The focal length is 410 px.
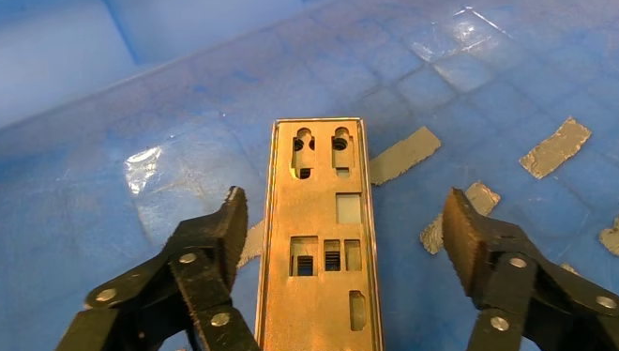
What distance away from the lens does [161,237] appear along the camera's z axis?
0.20m

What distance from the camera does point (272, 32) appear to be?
11.17 inches

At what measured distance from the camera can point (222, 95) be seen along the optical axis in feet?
0.82

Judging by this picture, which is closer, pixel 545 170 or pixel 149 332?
pixel 149 332

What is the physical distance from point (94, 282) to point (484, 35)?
0.27m

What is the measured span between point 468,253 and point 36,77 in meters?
0.25

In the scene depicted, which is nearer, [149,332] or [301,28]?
[149,332]

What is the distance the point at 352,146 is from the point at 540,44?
0.499ft

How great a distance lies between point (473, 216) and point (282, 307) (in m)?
0.08

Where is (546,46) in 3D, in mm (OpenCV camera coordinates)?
(150, -82, 253)

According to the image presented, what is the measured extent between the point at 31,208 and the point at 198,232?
135mm

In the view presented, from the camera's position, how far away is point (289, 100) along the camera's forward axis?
0.800 feet

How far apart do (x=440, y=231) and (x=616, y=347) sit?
10.3cm

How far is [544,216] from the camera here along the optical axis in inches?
7.22

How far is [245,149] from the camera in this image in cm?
22.4

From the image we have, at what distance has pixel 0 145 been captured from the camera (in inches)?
9.54

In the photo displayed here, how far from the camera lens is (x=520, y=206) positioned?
188 millimetres

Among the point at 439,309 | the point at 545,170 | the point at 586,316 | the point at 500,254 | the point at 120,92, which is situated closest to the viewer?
the point at 586,316

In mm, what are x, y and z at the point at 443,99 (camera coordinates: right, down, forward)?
(77, -43, 234)

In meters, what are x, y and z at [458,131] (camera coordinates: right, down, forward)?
(0.081, -0.024, 0.218)

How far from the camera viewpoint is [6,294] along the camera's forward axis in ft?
0.61

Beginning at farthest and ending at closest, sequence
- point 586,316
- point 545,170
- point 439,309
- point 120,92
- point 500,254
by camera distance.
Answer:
point 120,92, point 545,170, point 439,309, point 500,254, point 586,316

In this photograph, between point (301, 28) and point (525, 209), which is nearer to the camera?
point (525, 209)
